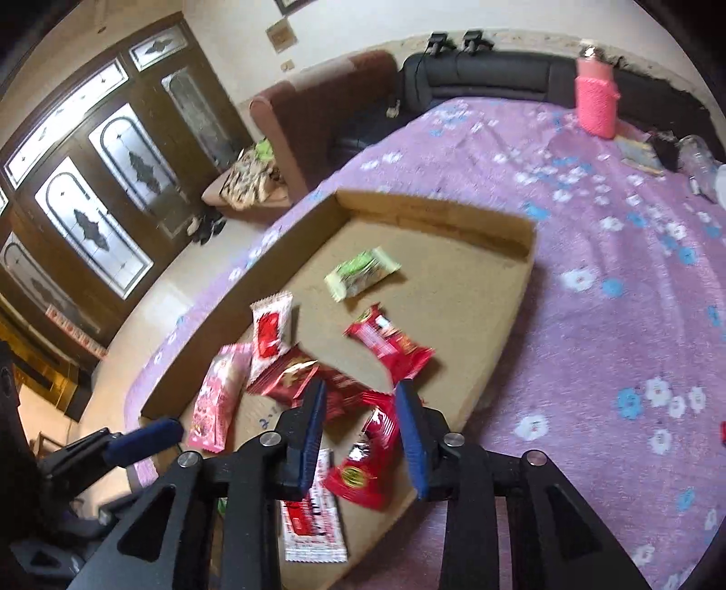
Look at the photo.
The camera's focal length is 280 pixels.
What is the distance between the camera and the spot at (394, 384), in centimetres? About 15.7cm.
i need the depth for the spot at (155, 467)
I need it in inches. About 5.5in.
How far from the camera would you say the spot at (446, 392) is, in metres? About 0.156m.
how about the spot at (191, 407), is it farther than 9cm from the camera Yes.
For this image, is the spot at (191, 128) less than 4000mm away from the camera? Yes.
